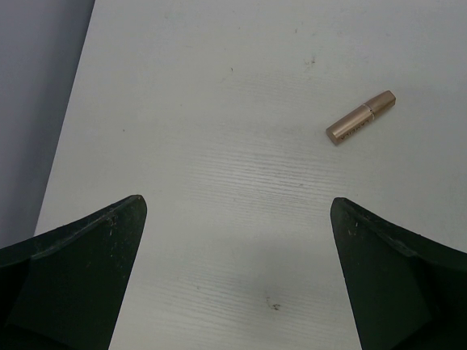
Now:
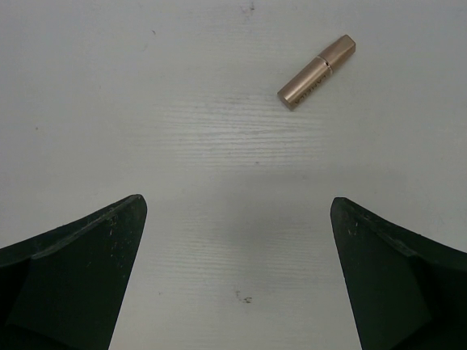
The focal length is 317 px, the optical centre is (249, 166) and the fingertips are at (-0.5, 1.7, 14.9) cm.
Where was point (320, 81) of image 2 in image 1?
[363, 124]
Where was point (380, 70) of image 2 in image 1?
[414, 123]
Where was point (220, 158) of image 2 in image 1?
[271, 176]
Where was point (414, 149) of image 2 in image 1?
[439, 192]
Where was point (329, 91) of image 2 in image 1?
[370, 134]
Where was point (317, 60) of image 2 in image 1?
[363, 107]
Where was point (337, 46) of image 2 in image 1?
[380, 98]
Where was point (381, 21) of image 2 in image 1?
[418, 85]
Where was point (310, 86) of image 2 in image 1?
[355, 126]
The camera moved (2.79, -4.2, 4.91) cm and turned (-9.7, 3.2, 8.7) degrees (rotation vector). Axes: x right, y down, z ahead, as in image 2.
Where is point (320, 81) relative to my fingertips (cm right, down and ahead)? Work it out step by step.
Match in image 1: (363, 124)
Lens distortion: small
Without the rotation = (363, 124) rotated by (9.7, -3.2, -8.7) degrees = (336, 53)
Disparity in y = 53 - 81 = -28 px
Pixels from centre = 53 - 166 = -113 px
Depth = (focal length × move down - pixels from centre × move ahead) / disparity = (317 × (-4.2) - (-113) × 4.91) / (-28) = (-1331.4 - (-554.83)) / (-28) = -776.57 / (-28) = 27.7 cm
Right of the camera = (x - centre x) × depth / focal length = (320 - 249) × 27.7 / 317 = 6.2 cm
Down from the camera = (y - centre y) × depth / focal length = (81 - 166) × 27.7 / 317 = -7.4 cm
From the fingertips = (right, down, depth) - fingertips = (6.2, -7.4, 27.7) - (-0.5, 1.7, 14.9) = (6.7, -9.1, 12.8) cm
Is that point where the fingertips would close? no
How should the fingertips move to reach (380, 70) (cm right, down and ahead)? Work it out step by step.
Match in image 1: (414, 123)
Lens distortion: small
Without the rotation = (414, 123) rotated by (9.7, -3.2, -8.7) degrees = (386, 45)
Disparity in y = 45 - 70 = -25 px
Pixels from centre = 45 - 166 = -121 px
Depth = (focal length × move down - pixels from centre × move ahead) / disparity = (317 × (-4.2) - (-121) × 4.91) / (-25) = (-1331.4 - (-594.11)) / (-25) = -737.29 / (-25) = 29.5 cm
Right of the camera = (x - centre x) × depth / focal length = (380 - 249) × 29.5 / 317 = 12.2 cm
Down from the camera = (y - centre y) × depth / focal length = (70 - 166) × 29.5 / 317 = -8.9 cm
From the fingertips = (right, down, depth) - fingertips = (12.2, -8.9, 29.5) - (-0.5, 1.7, 14.9) = (12.7, -10.6, 14.6) cm
Is that point where the fingertips would close? no
